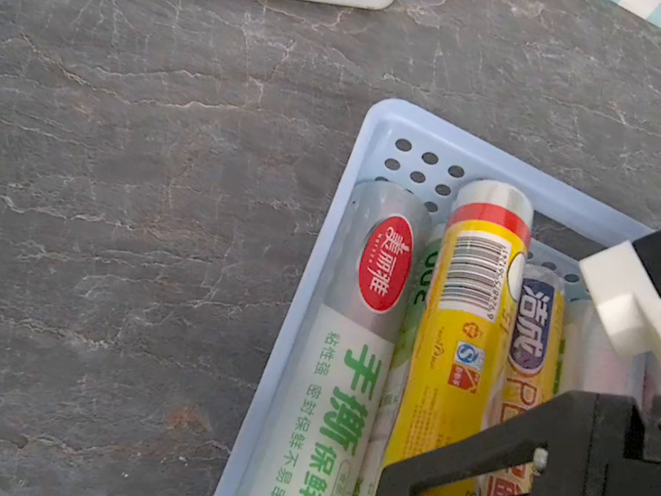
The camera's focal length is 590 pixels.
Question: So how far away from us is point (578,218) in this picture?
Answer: 30.2 cm

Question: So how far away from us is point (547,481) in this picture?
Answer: 16.1 cm

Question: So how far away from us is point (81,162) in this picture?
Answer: 32.2 cm

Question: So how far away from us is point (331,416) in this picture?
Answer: 24.9 cm

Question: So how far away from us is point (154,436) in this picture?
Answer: 27.2 cm

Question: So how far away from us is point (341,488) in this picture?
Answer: 24.2 cm

